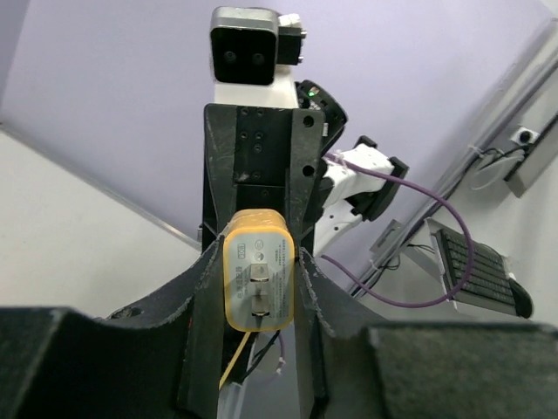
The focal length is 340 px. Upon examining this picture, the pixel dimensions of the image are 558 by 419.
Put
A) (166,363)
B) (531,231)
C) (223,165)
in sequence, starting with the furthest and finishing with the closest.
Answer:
(531,231), (223,165), (166,363)

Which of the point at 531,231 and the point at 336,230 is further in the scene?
the point at 531,231

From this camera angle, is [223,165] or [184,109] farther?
[184,109]

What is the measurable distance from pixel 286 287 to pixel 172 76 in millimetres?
780

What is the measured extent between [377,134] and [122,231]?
2.031 feet

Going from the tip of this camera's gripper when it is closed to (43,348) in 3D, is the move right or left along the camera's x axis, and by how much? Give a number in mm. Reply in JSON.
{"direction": "left", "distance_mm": 16}

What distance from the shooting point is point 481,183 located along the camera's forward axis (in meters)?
0.68

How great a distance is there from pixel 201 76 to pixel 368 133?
410mm

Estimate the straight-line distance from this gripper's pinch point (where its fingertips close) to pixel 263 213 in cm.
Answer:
1.8

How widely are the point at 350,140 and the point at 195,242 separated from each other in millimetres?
458

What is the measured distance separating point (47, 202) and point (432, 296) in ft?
3.36

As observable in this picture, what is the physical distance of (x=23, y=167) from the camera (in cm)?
72.5

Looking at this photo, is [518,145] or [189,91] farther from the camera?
[189,91]

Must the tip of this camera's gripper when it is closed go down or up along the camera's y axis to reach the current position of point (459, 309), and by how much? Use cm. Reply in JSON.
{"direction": "down", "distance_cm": 15.9}

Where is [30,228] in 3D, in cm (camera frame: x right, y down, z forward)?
(-43.9, 2.9, 60.1)

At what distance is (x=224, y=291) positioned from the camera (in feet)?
0.35

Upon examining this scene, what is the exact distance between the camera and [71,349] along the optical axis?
33 millimetres

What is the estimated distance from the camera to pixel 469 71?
0.74m

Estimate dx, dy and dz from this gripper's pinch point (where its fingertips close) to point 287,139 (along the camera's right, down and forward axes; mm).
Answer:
(12, -65, 76)

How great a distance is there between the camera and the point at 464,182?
79.4 cm

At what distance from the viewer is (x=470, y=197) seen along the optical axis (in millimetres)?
896

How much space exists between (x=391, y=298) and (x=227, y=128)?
3.145ft

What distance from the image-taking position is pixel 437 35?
0.72m

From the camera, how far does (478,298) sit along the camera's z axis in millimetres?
681

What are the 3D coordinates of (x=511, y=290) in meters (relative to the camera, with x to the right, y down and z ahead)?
(0.575, 0.193, 0.831)

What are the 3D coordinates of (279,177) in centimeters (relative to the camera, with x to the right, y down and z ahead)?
(0.1, -2.3, 23.0)

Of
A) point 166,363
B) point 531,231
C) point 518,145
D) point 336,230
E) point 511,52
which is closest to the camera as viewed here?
point 166,363
